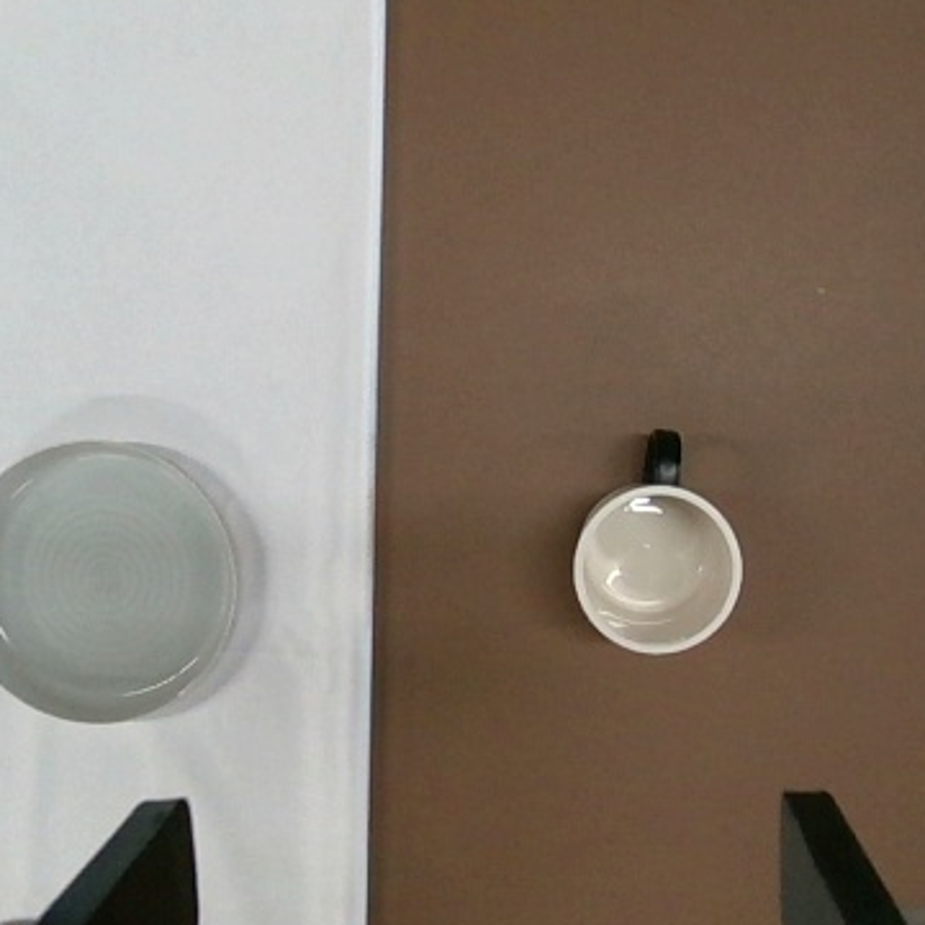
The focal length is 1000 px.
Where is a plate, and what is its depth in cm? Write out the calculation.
Position in the image: (93, 561)
Edge pixels: (95, 443), (95, 720)
Size in pixels = 720 - 443 = 277 px
Actual size ~ 18.1 cm
Depth = focal length * actual size / size in pixels = 1000 * 18.1 / 277 = 65.3 cm
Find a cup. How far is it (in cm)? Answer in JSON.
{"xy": [659, 551], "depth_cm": 63.7}
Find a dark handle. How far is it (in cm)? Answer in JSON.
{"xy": [664, 453], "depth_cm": 60.6}
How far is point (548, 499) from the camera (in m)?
0.646
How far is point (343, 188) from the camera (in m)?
0.640
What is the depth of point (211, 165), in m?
0.642
